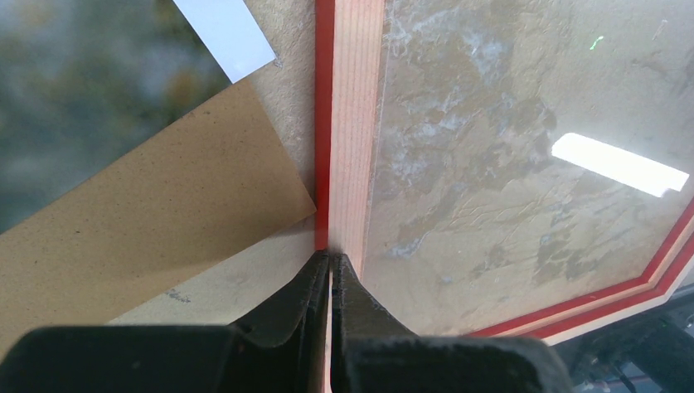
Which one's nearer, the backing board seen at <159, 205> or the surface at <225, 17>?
the surface at <225, 17>

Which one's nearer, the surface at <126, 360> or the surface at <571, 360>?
the surface at <126, 360>

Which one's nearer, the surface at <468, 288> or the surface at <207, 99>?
the surface at <207, 99>

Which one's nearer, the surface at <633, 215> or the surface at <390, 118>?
the surface at <390, 118>

